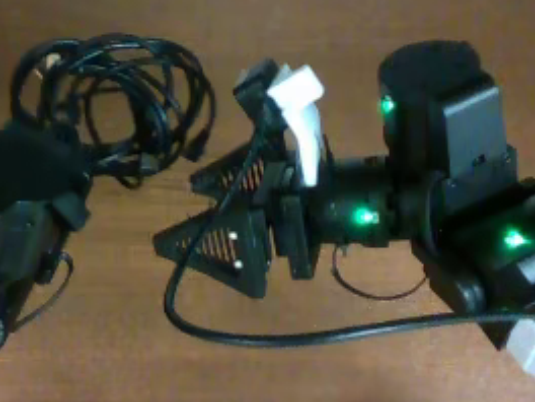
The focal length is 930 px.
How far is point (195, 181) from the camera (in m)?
0.692
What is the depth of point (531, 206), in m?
0.523
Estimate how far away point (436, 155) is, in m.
0.536
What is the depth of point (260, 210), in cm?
55.5
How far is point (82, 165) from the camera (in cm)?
56.5
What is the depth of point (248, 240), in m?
0.576
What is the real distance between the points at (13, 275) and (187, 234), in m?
0.146
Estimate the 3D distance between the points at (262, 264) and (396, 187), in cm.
10.1
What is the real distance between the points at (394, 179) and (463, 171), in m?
0.064
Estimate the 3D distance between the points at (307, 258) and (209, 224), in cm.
6.5
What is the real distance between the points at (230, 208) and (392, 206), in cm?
10.5
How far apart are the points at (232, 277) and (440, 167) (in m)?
0.145
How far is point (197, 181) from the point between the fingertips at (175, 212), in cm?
4.8
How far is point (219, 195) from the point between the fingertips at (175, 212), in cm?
5.3
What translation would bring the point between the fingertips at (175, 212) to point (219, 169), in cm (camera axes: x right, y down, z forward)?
3.4, -3.0, 3.1
